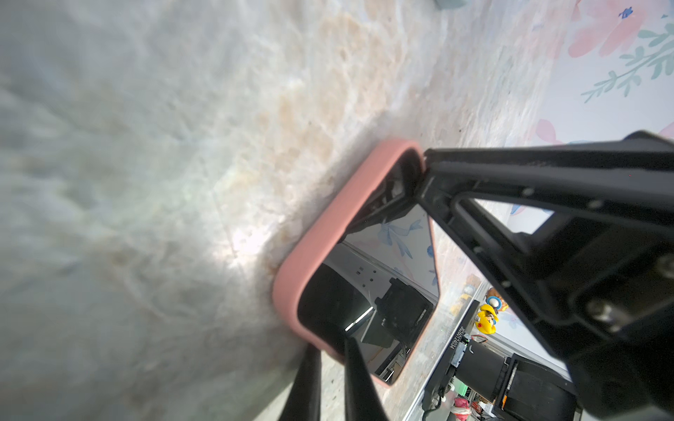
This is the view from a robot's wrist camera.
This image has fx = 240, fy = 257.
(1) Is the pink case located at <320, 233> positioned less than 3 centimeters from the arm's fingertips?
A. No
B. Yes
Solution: A
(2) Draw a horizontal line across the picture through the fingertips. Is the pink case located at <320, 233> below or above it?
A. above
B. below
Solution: A
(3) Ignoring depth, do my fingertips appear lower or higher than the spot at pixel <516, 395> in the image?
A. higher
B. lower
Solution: A
